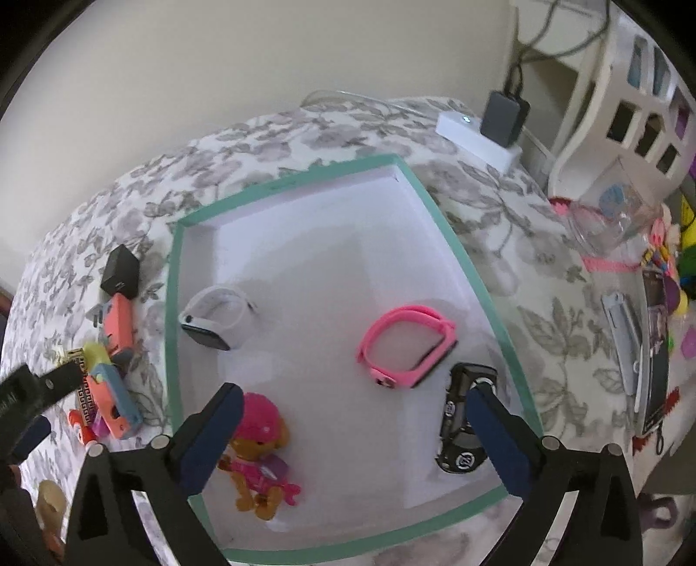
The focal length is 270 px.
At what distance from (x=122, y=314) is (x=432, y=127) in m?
0.432

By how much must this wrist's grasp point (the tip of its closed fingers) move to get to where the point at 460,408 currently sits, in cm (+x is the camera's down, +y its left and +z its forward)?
(2.1, -6.1, 0.7)

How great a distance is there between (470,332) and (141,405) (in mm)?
277

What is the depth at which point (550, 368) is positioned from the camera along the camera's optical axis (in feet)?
0.537

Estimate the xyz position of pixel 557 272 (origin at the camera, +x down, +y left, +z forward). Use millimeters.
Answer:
(-33, -192, 197)

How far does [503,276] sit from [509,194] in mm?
116

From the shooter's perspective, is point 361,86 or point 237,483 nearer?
point 237,483

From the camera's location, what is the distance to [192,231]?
22.4 cm

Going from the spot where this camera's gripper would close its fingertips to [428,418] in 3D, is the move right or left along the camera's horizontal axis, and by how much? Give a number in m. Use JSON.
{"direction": "right", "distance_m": 0.048}

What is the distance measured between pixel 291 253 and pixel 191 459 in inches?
7.01

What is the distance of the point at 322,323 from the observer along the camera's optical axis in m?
0.188

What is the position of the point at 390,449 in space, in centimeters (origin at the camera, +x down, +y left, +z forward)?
(8.9, -2.4, 15.0)

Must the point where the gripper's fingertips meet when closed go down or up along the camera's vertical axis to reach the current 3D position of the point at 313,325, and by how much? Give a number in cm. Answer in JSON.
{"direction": "up", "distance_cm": 2.3}

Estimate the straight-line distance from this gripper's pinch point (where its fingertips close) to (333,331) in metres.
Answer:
0.060

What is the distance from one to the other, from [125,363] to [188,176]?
256 millimetres

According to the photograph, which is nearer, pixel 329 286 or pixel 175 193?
pixel 329 286

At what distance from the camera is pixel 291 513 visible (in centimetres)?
13.5

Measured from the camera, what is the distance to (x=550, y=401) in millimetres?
153

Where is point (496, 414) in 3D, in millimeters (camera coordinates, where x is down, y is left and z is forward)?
(39, -53, 83)

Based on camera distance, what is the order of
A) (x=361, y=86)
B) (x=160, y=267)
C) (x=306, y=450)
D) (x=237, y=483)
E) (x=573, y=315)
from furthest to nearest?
(x=361, y=86) → (x=160, y=267) → (x=573, y=315) → (x=306, y=450) → (x=237, y=483)

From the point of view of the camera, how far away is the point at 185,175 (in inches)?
11.45

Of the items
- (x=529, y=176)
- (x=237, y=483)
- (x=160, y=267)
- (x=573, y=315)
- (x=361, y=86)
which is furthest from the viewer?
(x=361, y=86)

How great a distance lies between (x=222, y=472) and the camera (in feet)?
0.480

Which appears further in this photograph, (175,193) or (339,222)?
(175,193)

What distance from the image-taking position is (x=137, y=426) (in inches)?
6.01

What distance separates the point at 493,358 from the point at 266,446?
0.156 metres

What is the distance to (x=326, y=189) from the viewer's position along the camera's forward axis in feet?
0.790
